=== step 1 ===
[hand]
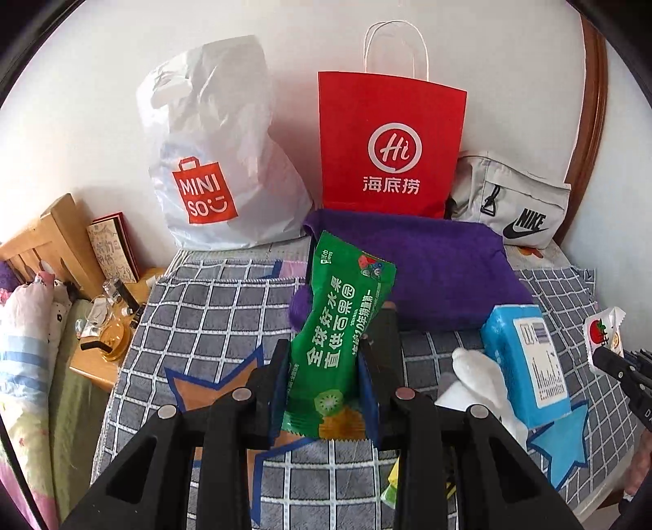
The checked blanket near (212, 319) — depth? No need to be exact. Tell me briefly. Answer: Looks like 0.31 metres.
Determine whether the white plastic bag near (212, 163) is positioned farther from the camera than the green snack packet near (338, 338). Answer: yes
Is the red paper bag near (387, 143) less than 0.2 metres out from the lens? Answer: no
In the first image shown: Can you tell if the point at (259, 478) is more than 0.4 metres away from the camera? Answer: no
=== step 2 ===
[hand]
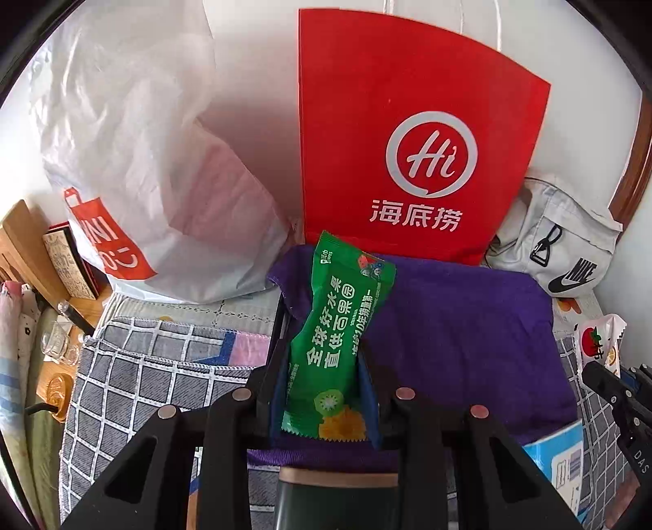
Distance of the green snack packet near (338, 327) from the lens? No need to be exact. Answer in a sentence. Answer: The depth is 0.12 metres.
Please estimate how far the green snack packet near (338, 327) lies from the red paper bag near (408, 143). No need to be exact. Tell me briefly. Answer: Somewhere around 0.16 metres.
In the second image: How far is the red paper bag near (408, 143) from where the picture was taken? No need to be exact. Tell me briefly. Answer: About 0.17 metres from the camera.
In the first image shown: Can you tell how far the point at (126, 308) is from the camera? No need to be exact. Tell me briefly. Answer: Somewhere near 0.51 metres.
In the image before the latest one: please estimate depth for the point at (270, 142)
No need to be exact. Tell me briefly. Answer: 0.29 metres or so.
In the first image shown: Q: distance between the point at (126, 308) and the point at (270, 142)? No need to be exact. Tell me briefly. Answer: Roughly 0.56 metres.
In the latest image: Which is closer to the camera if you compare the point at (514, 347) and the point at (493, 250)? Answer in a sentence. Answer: It's the point at (514, 347).
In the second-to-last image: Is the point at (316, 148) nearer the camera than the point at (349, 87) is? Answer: no
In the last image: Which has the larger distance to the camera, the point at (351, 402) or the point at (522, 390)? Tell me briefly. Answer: Looks like the point at (522, 390).
